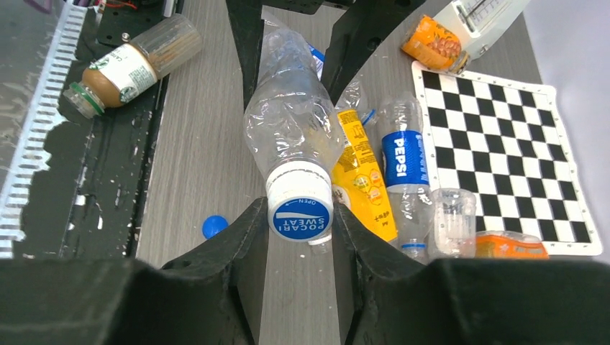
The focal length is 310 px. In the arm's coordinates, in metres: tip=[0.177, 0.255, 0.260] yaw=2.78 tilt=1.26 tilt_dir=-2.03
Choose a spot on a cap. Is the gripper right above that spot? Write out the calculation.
Cap: at (299, 194)
Spot straight below the gripper: (300, 208)
Error right in the picture ≈ -0.006 m
Error up in the picture ≈ 0.001 m
Picture right, in the arm's axes = (cos(yaw), sin(yaw)) = (cos(2.78), sin(2.78)) = (-0.935, 0.354)
Picture up, in the arm's axes = (-sin(yaw), cos(yaw)) = (-0.354, -0.935)
Move = error right × picture right + error up × picture up = -0.006 × (-0.935, 0.354) + 0.001 × (-0.354, -0.935) = (0.005, -0.003) m
Target = tip + move = (0.177, 0.255) + (0.005, -0.003) = (0.182, 0.252) m
Length of the move = √(0.005² + (-0.003)²) = 0.006 m
Lined up (within 0.02 m)? 0.006 < 0.02, so yes
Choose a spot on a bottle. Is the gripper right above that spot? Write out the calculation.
Bottle: at (132, 67)
Spot straight below the gripper: (300, 208)
Error right in the picture ≈ -0.147 m
Error up in the picture ≈ 0.203 m
Picture right, in the arm's axes = (cos(yaw), sin(yaw)) = (cos(2.78), sin(2.78)) = (-0.935, 0.354)
Picture up, in the arm's axes = (-sin(yaw), cos(yaw)) = (-0.354, -0.935)
Move = error right × picture right + error up × picture up = -0.147 × (-0.935, 0.354) + 0.203 × (-0.354, -0.935) = (0.066, -0.242) m
Target = tip + move = (0.177, 0.255) + (0.066, -0.242) = (0.243, 0.013) m
Length of the move = √(0.066² + (-0.242)²) = 0.251 m
Lined up (within 0.02 m)? 0.251 ≥ 0.02, so no
